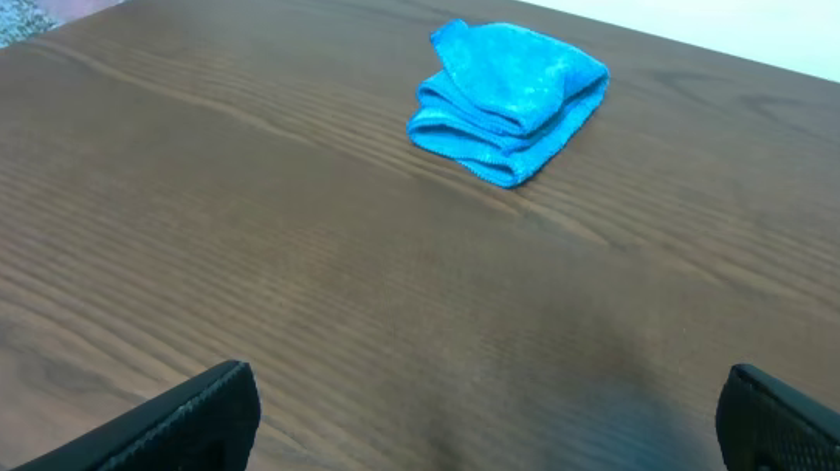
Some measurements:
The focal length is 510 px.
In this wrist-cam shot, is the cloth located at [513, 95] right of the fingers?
Yes.
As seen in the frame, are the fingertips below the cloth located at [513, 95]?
Yes.
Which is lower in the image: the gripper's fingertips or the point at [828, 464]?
The point at [828, 464].
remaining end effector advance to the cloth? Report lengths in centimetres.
30.2 cm.
